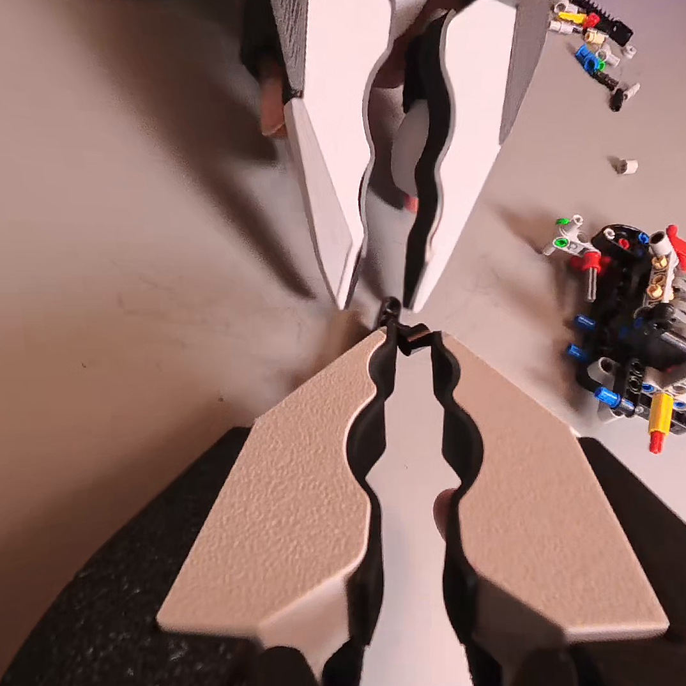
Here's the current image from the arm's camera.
[request] Camera-to-surface at (189, 520) range?
[reply] 0.080 m
[request] Camera-to-surface at (333, 485) range?
[reply] 0.083 m
[request] Camera-to-surface at (529, 621) range?
[reply] 0.060 m
[request] Camera-to-surface at (598, 642) range?
[reply] 0.056 m
